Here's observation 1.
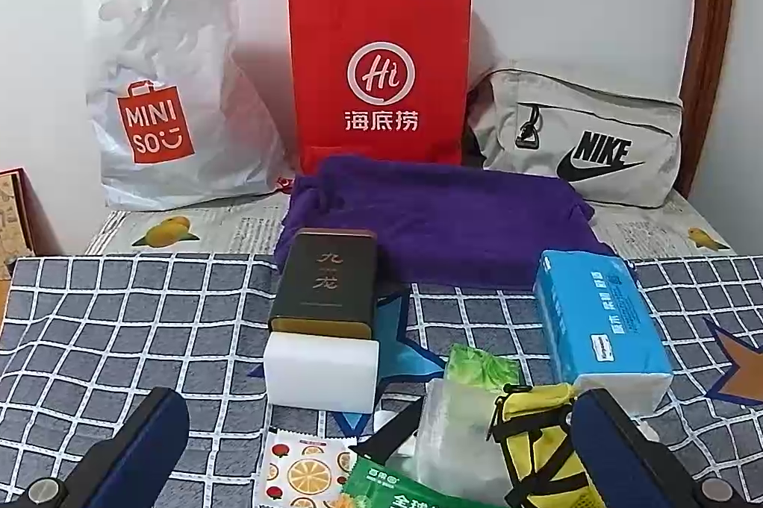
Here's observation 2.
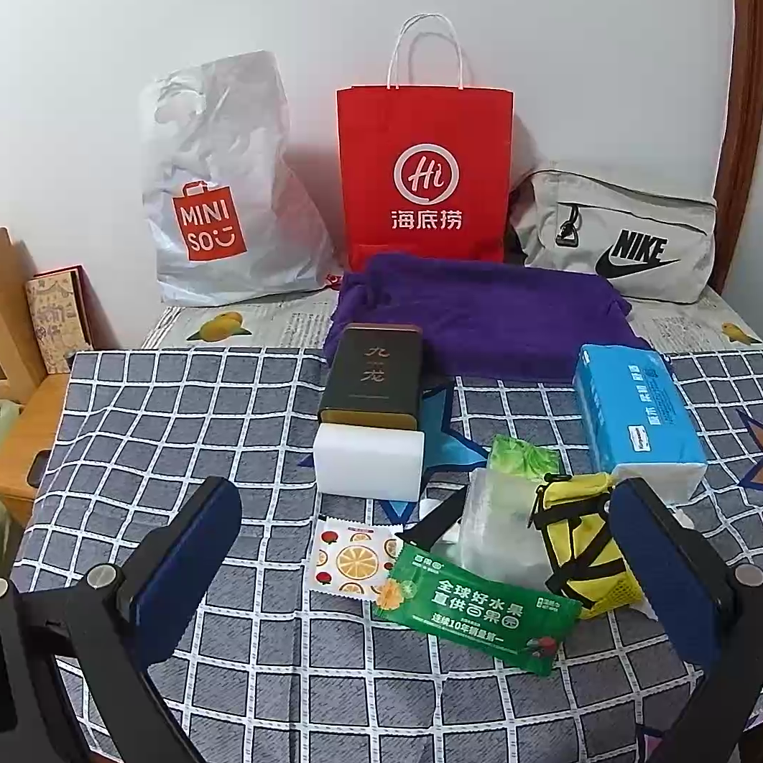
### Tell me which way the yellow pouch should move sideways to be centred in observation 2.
left

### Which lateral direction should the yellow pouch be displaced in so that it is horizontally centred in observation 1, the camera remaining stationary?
left

